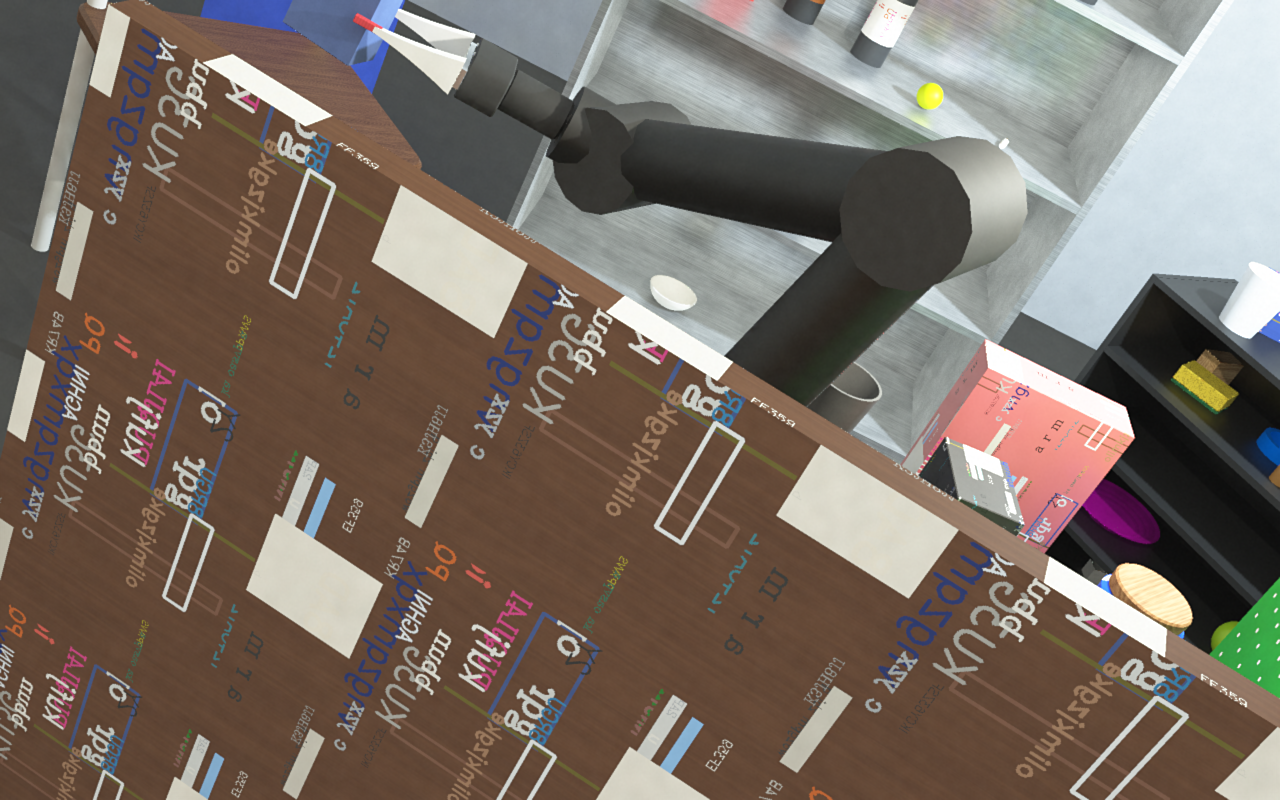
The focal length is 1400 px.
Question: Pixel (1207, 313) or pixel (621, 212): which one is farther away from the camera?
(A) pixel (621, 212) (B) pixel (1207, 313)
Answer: A

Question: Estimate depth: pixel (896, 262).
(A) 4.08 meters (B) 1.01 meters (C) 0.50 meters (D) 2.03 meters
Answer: B

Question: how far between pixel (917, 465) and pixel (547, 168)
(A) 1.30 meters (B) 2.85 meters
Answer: A

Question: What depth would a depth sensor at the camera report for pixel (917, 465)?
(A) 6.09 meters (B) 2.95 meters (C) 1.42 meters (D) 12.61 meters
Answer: C

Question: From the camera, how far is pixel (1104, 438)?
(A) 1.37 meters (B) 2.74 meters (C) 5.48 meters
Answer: A

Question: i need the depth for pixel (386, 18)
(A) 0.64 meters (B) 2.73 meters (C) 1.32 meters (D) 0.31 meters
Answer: C

